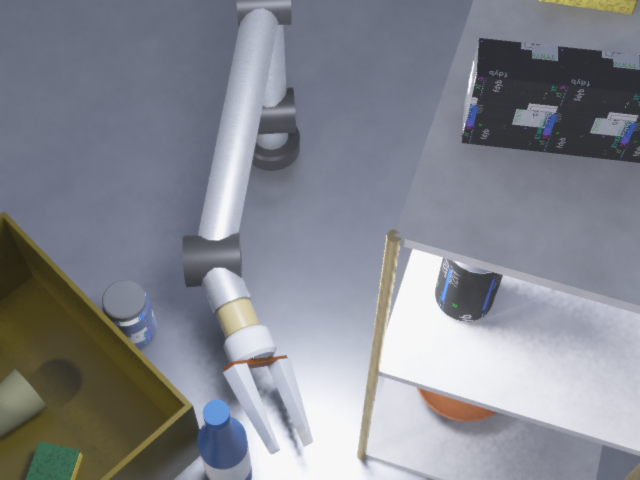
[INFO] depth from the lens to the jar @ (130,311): 1.3 m
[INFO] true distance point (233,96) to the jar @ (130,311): 0.3 m
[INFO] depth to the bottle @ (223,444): 1.2 m
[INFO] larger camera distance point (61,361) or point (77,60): point (77,60)
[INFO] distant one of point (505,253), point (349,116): point (349,116)
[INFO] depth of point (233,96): 1.3 m
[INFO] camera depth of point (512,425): 1.3 m
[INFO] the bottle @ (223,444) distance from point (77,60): 0.8 m
